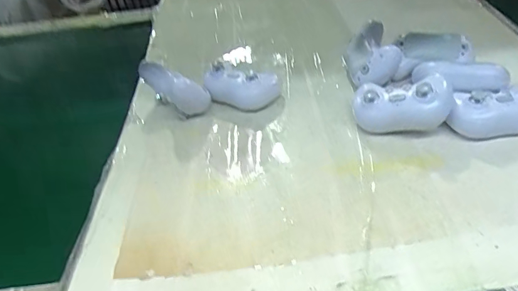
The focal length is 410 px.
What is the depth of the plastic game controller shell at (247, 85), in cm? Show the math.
Edges: (203, 83), (281, 94)
Real span: about 11.0 cm
Apparent span = sqrt((281 - 203)^2 + (94 - 83)^2) = 79 px
Distance = focal length * real span / apparent span = 410 * 11.0 / 79 = 57.1 cm
